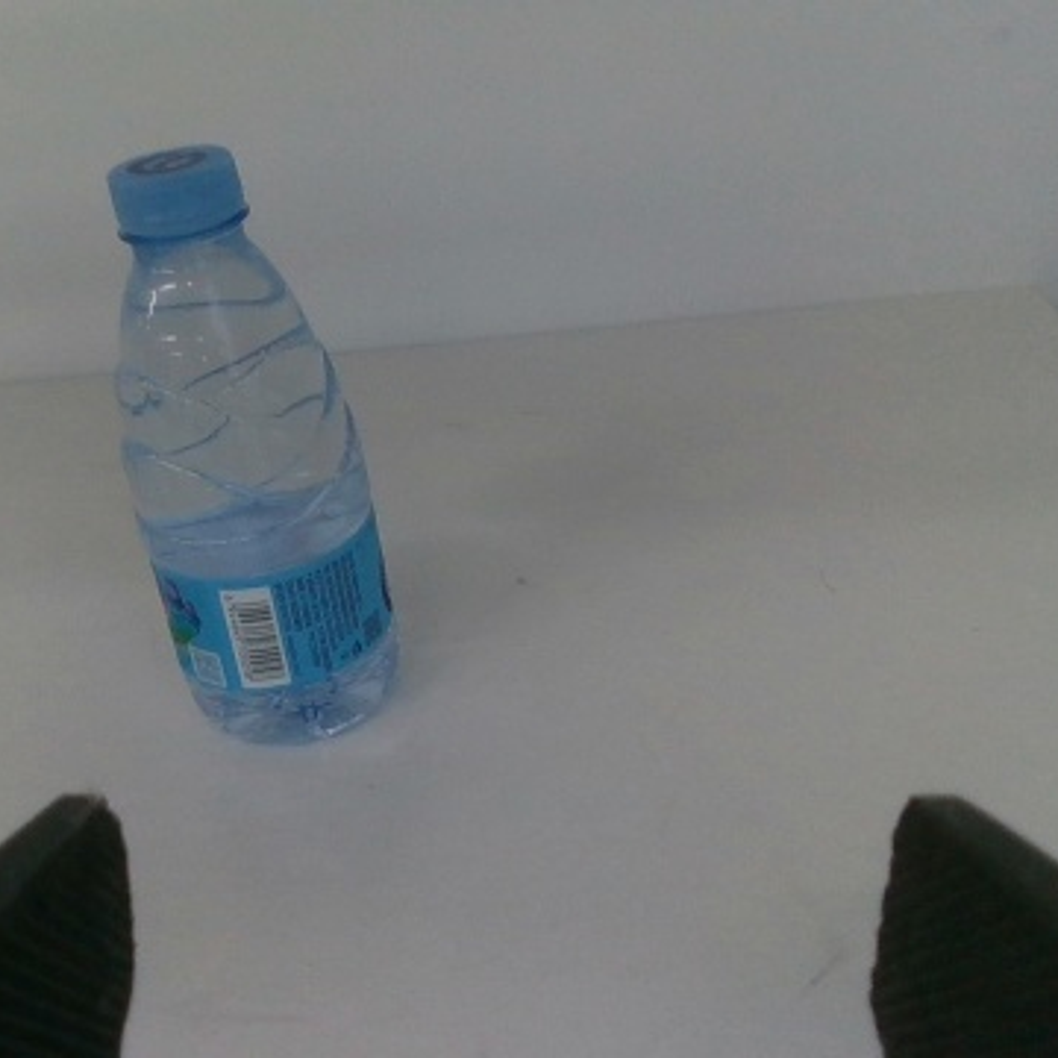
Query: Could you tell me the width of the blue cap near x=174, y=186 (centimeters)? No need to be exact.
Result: 3 centimeters
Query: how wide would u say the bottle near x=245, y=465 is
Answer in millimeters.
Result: 62 millimeters
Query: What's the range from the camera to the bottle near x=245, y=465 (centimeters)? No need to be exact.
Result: 34 centimeters
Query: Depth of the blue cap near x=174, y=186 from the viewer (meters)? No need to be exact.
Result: 0.31 meters
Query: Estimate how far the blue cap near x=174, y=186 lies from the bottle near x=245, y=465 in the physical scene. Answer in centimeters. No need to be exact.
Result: 7 centimeters
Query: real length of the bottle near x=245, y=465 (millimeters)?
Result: 167 millimeters
